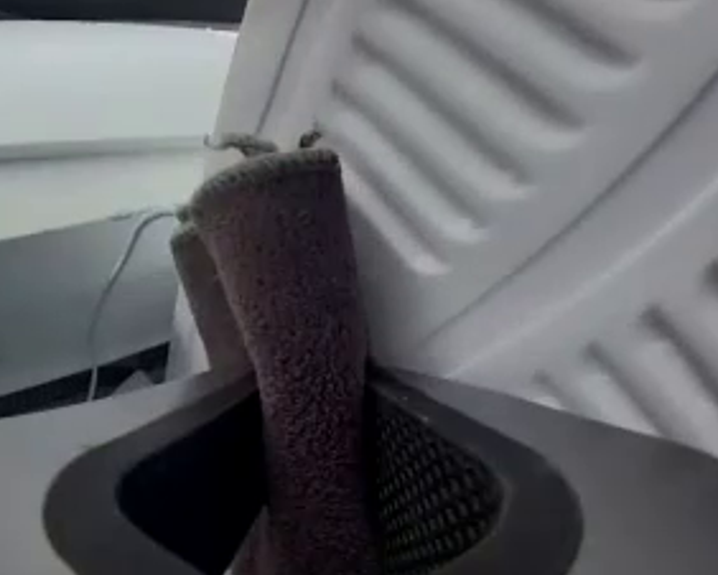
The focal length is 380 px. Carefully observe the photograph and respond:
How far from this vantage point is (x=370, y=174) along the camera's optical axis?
9.3 cm

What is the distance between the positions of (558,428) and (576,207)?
4.8 centimetres

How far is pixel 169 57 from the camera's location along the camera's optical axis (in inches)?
12.44

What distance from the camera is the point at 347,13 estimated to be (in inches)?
3.13

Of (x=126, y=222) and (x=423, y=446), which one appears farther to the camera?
(x=126, y=222)

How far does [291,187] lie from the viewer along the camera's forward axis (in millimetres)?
93

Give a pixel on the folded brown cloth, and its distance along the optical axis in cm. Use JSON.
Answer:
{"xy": [286, 360], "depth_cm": 10.2}

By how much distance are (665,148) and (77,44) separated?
1.417 feet

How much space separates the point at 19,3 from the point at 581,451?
50.6 centimetres

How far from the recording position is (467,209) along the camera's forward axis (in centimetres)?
8.1

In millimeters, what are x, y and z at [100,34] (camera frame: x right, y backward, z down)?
(-263, -281, -244)

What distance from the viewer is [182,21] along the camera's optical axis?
0.365m

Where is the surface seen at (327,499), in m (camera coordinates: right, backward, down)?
(-0.008, -0.111, 0.062)

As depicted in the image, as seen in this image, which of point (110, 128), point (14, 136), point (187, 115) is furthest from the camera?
point (187, 115)

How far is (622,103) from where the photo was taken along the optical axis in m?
0.054

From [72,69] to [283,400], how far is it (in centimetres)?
34.6

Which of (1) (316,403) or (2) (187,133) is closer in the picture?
(1) (316,403)

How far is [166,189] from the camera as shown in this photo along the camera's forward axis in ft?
0.865
